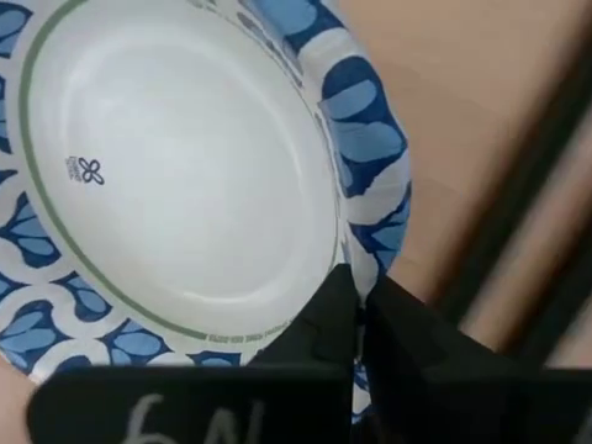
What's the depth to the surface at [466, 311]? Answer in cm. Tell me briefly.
Close to 22.3 cm.
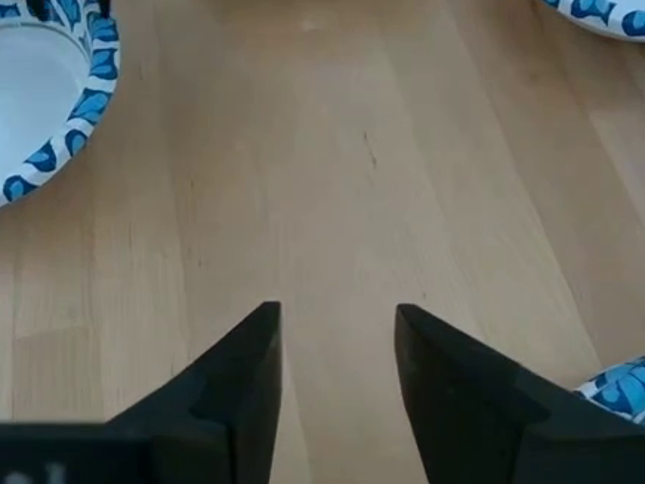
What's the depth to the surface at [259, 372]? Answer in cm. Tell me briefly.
Close to 7.6 cm.
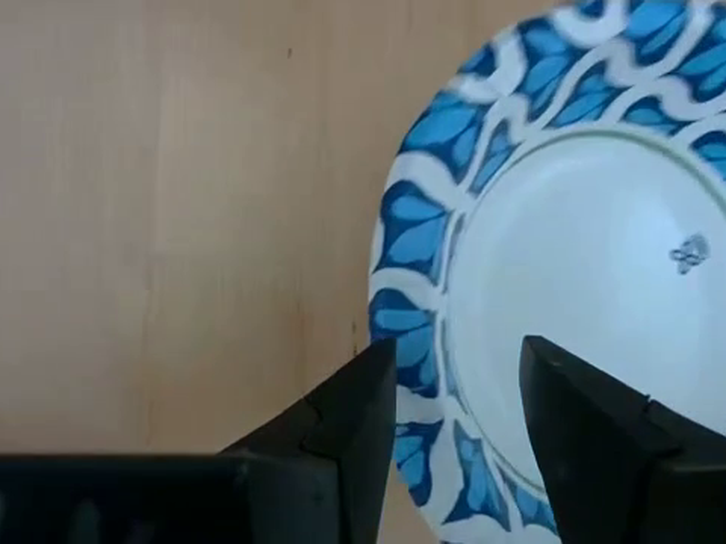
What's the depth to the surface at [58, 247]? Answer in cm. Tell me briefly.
Close to 14.4 cm.
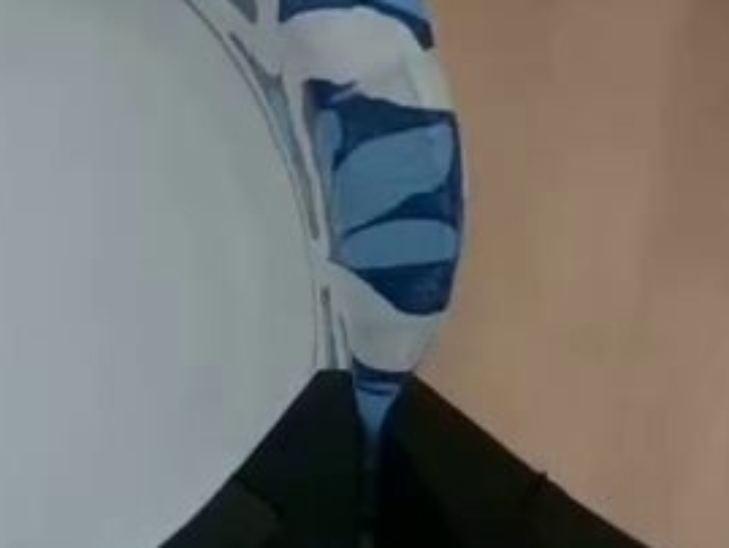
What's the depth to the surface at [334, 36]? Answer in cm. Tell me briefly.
Close to 9.7 cm.
